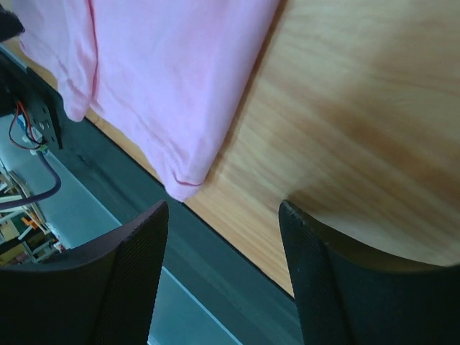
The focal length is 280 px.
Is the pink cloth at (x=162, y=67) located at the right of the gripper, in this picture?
No.
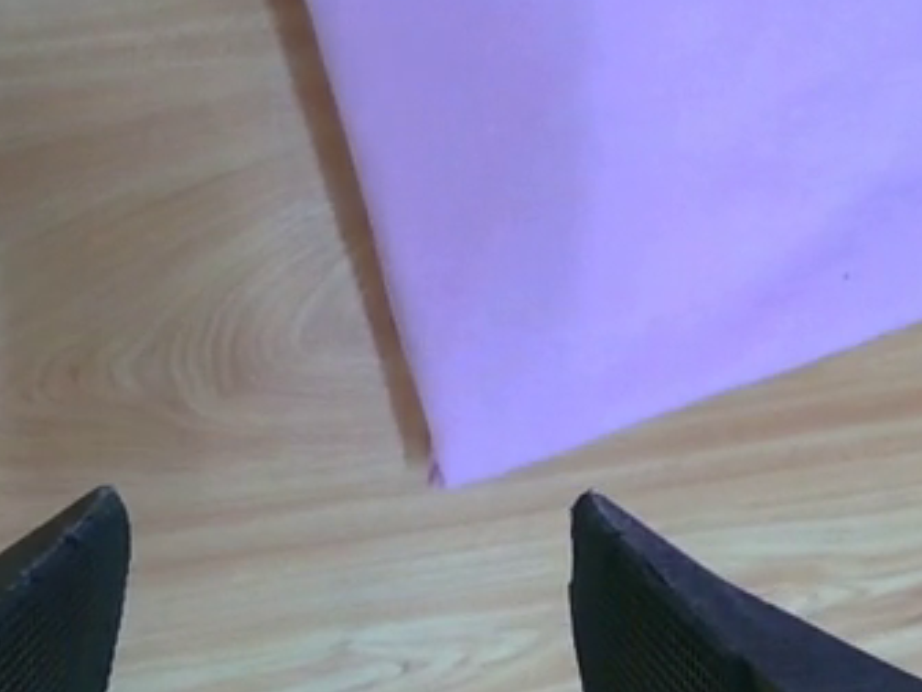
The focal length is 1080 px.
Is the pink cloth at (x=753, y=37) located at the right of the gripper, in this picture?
Yes.
